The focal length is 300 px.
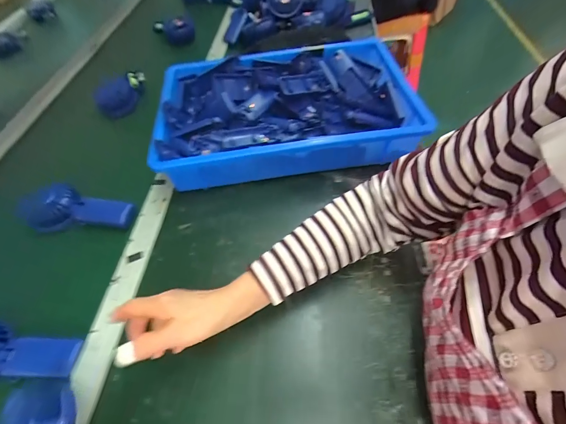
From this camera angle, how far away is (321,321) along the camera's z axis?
1.202 feet

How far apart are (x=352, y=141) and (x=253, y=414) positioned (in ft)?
1.225

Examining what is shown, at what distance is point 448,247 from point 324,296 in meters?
0.163

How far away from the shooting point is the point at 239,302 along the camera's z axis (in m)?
0.305

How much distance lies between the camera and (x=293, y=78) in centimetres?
55.7

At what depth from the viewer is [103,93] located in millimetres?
606

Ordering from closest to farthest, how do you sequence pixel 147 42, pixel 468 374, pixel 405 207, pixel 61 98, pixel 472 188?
pixel 468 374, pixel 472 188, pixel 405 207, pixel 61 98, pixel 147 42

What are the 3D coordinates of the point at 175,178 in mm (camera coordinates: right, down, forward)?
(-170, -52, 466)

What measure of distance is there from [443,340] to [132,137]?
709mm

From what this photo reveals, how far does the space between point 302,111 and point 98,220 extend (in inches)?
15.65

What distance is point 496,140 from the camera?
0.750 feet

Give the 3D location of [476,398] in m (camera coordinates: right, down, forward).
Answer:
(0.138, 0.133, 0.210)

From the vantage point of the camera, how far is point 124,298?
40.3 cm

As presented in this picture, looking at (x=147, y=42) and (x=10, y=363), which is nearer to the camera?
(x=10, y=363)

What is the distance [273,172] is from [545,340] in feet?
1.255

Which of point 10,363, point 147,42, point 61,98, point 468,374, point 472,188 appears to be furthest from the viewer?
point 147,42

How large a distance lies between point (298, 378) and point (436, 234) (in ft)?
0.749

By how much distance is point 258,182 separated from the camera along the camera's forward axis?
1.641ft

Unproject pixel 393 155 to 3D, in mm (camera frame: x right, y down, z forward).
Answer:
(183, -94, 486)

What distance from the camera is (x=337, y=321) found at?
0.366 metres

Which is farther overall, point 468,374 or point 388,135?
point 388,135

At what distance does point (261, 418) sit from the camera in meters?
0.315

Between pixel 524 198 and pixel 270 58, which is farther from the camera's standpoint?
pixel 270 58
